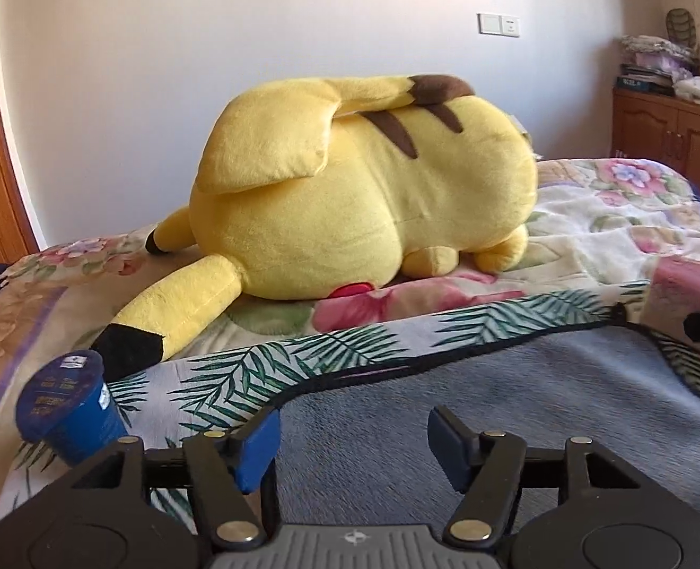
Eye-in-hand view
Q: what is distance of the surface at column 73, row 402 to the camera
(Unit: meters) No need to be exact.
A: 0.17 meters
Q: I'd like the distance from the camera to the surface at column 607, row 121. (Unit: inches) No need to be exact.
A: 53 inches
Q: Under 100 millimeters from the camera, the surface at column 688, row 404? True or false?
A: false
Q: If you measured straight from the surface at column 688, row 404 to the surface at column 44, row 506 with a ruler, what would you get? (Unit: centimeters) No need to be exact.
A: 30 centimeters
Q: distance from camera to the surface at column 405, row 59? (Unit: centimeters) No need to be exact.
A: 121 centimeters
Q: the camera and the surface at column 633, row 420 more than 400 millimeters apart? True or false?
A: false
